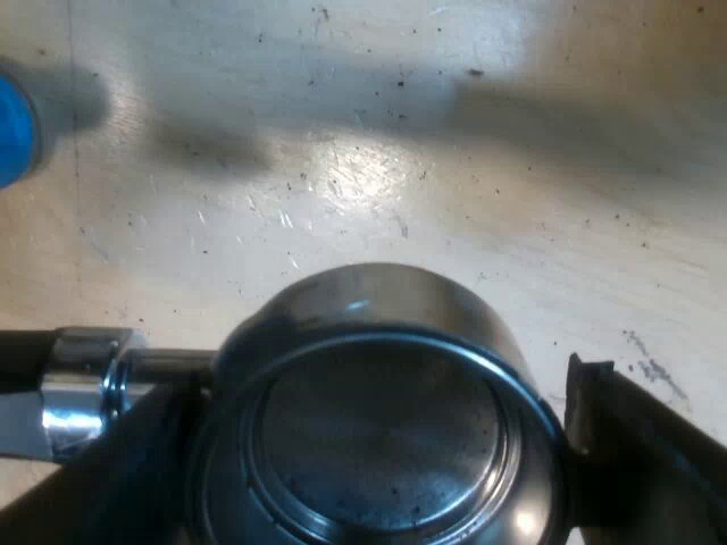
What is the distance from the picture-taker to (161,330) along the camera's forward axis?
294 millimetres

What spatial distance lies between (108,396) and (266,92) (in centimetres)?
14.0

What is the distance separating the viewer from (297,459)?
12.7cm

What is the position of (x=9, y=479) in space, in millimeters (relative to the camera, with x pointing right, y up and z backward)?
(-186, -100, -357)

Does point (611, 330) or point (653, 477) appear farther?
point (611, 330)

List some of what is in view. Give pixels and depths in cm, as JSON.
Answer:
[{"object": "basket", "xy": [381, 455], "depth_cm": 13.0}, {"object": "shiny collar", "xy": [80, 379], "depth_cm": 13.4}]

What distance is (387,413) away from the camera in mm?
131

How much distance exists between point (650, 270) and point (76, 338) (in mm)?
179

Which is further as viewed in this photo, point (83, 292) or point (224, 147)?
point (83, 292)

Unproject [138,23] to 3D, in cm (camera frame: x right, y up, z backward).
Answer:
(-8.2, 9.1, -24.4)

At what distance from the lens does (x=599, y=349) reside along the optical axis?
0.815ft

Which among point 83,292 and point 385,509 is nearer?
point 385,509

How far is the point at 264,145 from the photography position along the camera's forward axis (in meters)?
0.25

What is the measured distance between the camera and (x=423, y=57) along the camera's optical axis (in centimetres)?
22.4

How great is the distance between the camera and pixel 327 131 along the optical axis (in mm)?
242

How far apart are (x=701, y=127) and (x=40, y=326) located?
274 millimetres

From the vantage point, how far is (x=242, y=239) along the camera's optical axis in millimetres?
267
